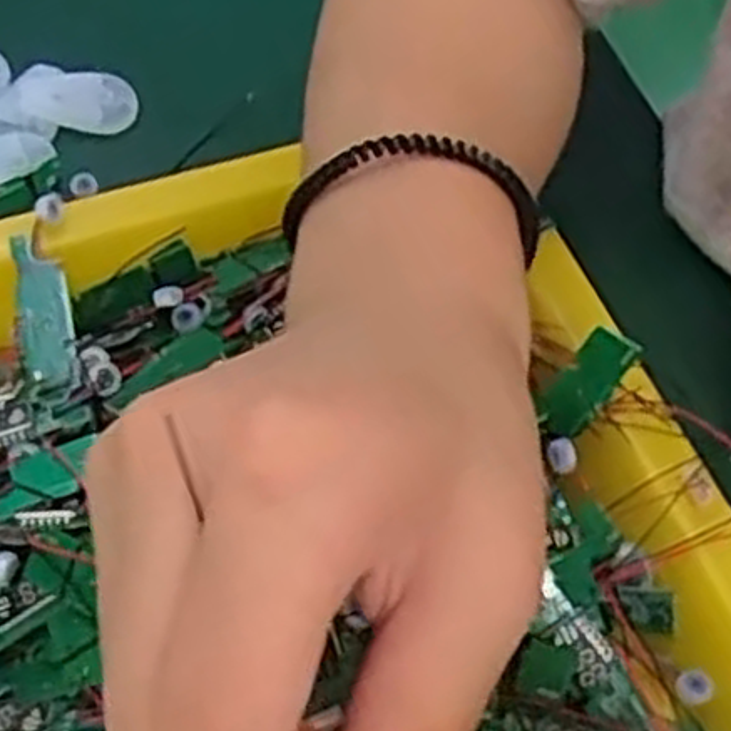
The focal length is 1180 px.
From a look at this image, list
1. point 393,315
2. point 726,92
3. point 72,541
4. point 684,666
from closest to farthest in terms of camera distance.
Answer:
1. point 393,315
2. point 72,541
3. point 684,666
4. point 726,92

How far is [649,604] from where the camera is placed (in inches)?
11.06

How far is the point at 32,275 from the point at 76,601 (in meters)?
0.092

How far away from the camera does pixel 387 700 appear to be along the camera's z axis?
0.557 feet

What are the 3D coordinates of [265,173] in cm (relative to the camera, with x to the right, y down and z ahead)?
(-2.8, -5.3, 32.3)

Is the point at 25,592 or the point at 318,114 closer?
the point at 25,592

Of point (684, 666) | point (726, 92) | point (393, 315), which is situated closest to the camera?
point (393, 315)

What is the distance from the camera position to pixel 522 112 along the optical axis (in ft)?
1.035

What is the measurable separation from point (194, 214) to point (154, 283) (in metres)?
0.022

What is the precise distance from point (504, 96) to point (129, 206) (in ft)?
0.341

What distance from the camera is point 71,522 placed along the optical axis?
259 mm

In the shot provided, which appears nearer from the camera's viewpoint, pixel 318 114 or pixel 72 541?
pixel 72 541

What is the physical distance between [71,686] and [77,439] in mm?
59

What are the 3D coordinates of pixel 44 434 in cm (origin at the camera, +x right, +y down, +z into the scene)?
(-7.5, 1.6, 27.1)

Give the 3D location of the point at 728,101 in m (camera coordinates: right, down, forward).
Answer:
(0.093, -0.068, 0.310)

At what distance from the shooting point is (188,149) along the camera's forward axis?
365mm

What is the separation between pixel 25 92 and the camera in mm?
364

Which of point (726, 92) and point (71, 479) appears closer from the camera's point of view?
point (71, 479)

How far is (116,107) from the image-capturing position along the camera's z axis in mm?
367

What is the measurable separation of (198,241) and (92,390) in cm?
6.1

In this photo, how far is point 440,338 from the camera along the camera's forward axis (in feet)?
0.672

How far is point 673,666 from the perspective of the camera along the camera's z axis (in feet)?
0.924
